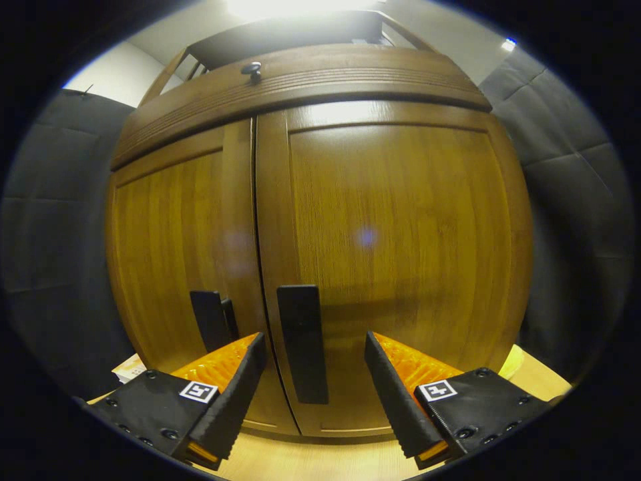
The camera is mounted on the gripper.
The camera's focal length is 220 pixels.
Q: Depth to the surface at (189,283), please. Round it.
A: Roughly 19 cm from the viewpoint.
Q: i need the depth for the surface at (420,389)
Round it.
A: 6 cm.
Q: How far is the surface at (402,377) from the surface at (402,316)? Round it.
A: It's about 10 cm.
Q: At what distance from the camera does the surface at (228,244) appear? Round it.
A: I'd say 19 cm.
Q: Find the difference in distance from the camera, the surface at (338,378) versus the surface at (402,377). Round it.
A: I'd say 10 cm.
